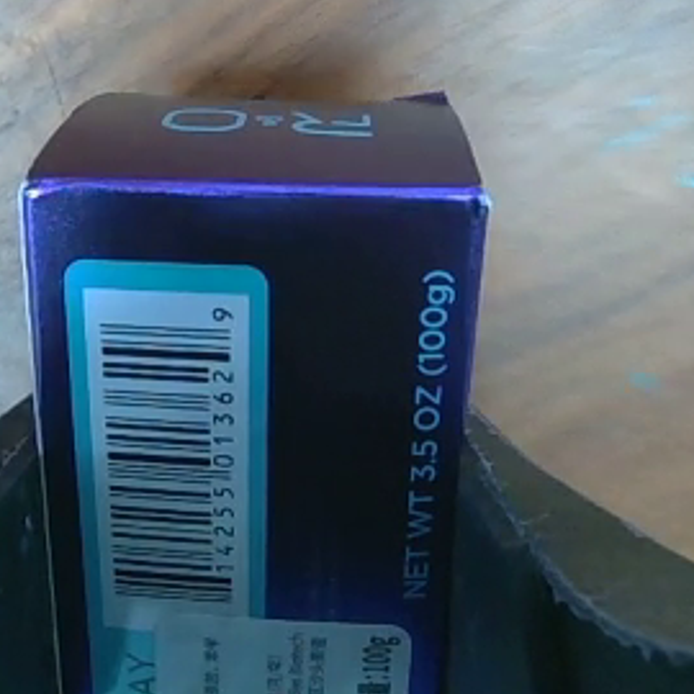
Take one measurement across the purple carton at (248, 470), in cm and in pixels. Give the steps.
True span ~ 4.4 cm
Edges: (44, 470), (456, 470)
Apparent span = 456 - 44 = 412 px
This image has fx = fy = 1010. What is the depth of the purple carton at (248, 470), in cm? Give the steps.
Depth = focal length * true span / apparent span = 1010 * 4.4 / 412 = 10.8 cm
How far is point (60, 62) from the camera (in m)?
0.156
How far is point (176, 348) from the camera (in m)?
0.102
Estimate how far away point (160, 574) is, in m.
0.110
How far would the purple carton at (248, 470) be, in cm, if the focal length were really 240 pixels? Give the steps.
Depth = focal length * true span / apparent span = 240 * 4.4 / 412 = 2.6 cm
